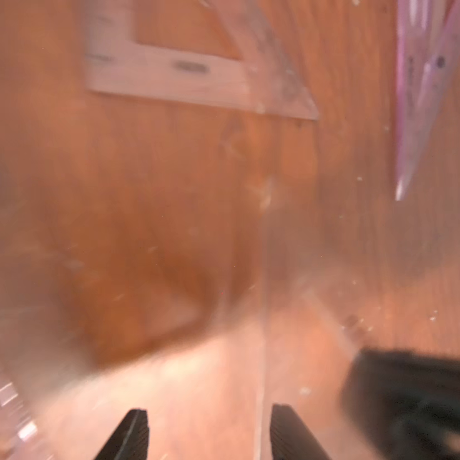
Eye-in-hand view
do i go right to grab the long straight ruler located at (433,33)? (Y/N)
Y
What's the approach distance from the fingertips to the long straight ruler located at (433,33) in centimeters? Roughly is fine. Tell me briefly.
I'd say 9 centimeters.
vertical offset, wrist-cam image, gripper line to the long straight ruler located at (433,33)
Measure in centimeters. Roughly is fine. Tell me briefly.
That's 11 centimeters up, gripper frame.
